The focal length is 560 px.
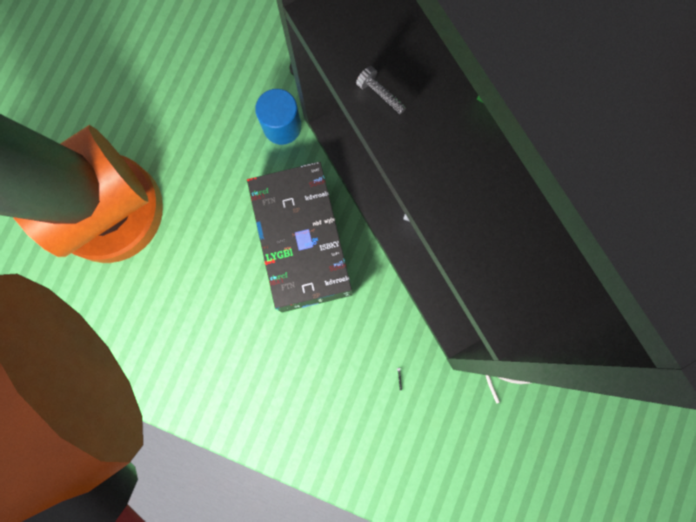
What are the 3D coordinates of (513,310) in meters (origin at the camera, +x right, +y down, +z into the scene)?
(0.133, 0.039, 0.452)

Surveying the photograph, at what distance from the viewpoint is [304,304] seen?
2.268 ft

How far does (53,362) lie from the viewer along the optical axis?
255mm

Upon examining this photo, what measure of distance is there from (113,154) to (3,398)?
1.682ft

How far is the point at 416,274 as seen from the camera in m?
0.717

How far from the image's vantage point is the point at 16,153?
43.6 centimetres

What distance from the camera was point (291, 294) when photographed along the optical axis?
0.666 m

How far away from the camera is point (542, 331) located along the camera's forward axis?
44.9 centimetres

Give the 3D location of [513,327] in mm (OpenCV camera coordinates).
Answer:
(132, 53, 450)

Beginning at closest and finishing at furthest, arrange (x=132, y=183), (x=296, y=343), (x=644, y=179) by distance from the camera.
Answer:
(x=644, y=179) → (x=132, y=183) → (x=296, y=343)

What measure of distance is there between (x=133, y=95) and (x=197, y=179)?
0.507ft

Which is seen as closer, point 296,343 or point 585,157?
point 585,157

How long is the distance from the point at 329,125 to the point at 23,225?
0.382 m

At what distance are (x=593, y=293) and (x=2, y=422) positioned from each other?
407mm

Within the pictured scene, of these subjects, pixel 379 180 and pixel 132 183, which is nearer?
pixel 132 183

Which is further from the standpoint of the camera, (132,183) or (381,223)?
(381,223)

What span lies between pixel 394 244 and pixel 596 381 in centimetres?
46.3

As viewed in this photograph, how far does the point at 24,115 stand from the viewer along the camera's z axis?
780 mm

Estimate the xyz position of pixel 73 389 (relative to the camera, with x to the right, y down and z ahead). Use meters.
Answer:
(-0.125, 0.058, 0.256)

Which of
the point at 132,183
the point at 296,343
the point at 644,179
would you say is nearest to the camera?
the point at 644,179

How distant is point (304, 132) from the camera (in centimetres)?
76.8

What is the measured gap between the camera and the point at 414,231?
28.58 inches

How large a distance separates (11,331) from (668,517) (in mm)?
741
